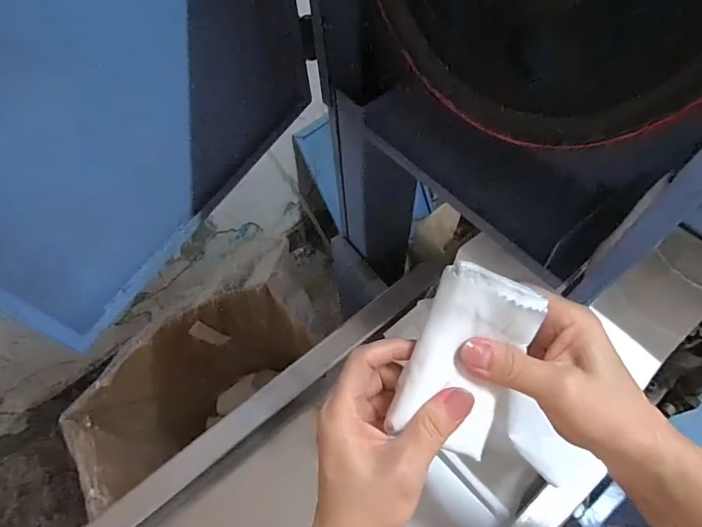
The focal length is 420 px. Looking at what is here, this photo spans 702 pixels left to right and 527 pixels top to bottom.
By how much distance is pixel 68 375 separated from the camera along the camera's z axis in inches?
53.47

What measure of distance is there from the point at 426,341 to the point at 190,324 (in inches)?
26.28

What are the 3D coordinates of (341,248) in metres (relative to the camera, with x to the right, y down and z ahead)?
(-0.018, -0.029, 0.819)

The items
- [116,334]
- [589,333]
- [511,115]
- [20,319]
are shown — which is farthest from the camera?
[116,334]

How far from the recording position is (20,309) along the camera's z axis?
0.337 m

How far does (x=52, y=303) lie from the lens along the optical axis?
36.3cm

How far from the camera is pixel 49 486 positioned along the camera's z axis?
1469 mm

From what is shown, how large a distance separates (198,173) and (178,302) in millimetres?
1098

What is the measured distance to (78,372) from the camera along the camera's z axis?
4.497 feet

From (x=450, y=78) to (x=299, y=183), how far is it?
1.066m

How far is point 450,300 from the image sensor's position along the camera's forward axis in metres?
0.255

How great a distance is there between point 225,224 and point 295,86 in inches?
38.11

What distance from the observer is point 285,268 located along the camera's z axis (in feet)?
2.734

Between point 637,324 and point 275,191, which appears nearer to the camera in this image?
point 637,324

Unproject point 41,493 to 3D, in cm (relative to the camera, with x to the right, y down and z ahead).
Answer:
(-106.6, 79.3, 145.2)

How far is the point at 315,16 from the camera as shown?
1.489ft

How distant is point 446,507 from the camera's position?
470 mm

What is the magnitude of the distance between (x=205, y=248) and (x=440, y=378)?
127.9 centimetres

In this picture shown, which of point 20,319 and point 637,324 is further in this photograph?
point 637,324

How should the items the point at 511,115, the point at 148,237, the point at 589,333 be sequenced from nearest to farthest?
the point at 589,333 → the point at 511,115 → the point at 148,237

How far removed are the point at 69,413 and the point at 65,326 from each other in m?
0.441

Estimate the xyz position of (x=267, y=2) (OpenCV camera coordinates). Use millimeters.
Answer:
(-88, -274, 441)

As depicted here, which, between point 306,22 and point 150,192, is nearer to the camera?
point 150,192
